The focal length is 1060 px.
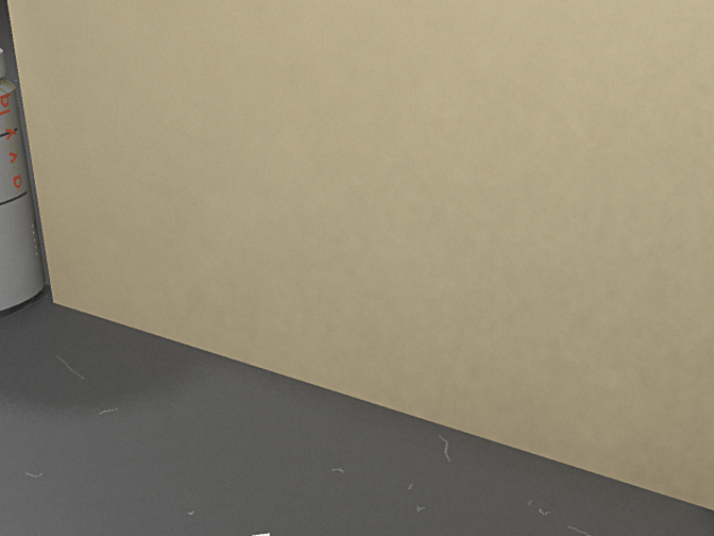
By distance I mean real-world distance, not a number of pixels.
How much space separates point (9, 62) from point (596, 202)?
49.67 inches

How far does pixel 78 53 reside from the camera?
47.8cm

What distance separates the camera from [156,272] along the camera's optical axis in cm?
48.7

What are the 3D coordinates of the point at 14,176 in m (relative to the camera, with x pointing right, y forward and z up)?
(-0.166, 0.521, 0.045)

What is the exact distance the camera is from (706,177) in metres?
0.306

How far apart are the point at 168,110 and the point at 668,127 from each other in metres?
0.223

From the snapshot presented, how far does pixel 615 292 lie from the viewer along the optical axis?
0.337 metres

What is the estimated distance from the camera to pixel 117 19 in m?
0.454

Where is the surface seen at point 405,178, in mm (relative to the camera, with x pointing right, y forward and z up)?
(17, 378, 32)

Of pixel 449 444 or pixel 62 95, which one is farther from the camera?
pixel 62 95

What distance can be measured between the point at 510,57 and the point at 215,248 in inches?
6.77

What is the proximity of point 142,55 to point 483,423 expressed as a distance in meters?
0.210

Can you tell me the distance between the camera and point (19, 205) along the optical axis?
0.527 metres

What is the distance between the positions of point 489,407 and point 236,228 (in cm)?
13.3

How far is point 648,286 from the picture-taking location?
1.077 feet

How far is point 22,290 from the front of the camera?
1.751 ft

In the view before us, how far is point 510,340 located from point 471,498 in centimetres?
5.6

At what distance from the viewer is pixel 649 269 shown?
1.071 ft

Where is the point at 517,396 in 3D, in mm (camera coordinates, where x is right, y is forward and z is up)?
(57, 374, -45)

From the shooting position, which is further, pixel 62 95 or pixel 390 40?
pixel 62 95
